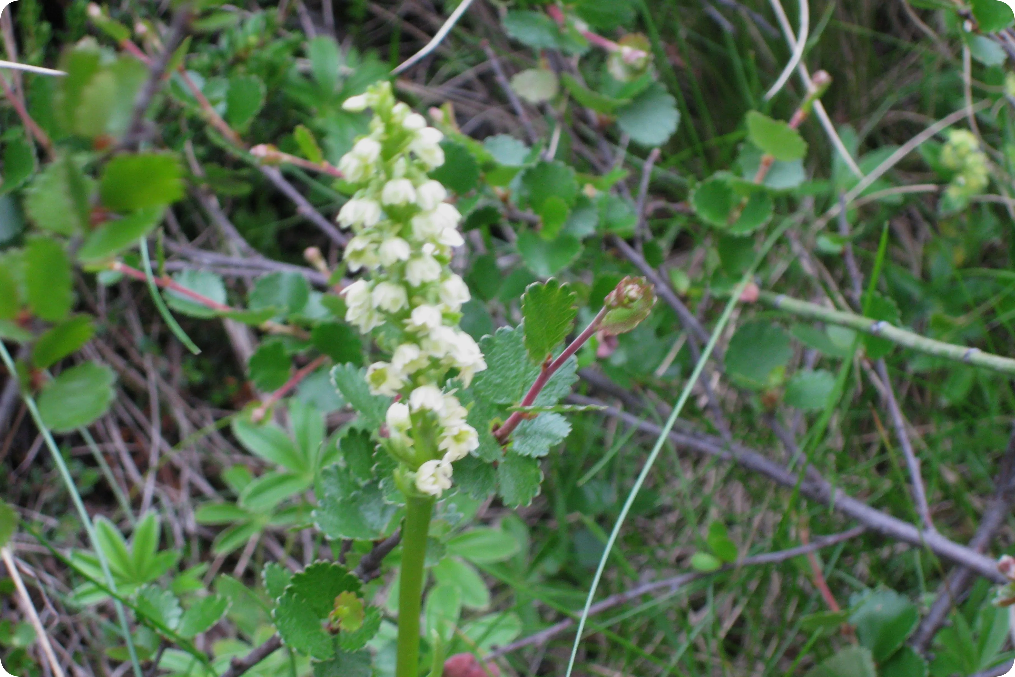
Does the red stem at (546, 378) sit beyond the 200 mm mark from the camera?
no
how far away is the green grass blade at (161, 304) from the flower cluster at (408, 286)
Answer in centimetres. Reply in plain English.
The vector from the flower cluster at (408, 286) to the green grass blade at (161, 304) has a length of 8.1 cm.
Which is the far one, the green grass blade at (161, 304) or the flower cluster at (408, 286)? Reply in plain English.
Between the flower cluster at (408, 286) and the green grass blade at (161, 304), the one that lies farther from the camera is the green grass blade.
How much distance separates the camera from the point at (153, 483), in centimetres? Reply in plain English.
Along the camera's viewing axis, the point at (153, 483) is 27.0 cm out.
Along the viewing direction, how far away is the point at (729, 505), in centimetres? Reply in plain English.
Seen from the camera, the point at (729, 505) lies at a depth of 28.1 cm.
